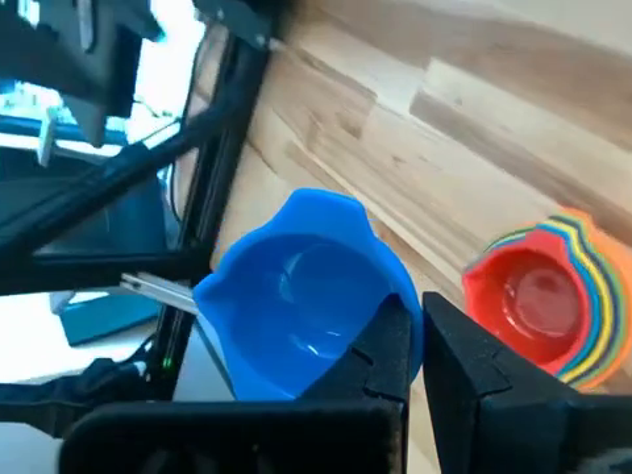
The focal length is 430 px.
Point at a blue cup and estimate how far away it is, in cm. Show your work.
Position in the image: (304, 278)
Edge pixels: (219, 340), (402, 264)
Size in the image = √((402 - 219)² + (340 - 264)²) = 198 px
Real size ≈ 5.2 cm
Distance from the camera = focal length × real size / size in the image = 430 × 5.2 / 198 = 11.3 cm
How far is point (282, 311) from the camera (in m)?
0.121
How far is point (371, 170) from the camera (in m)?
0.370
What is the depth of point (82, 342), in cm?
276.0
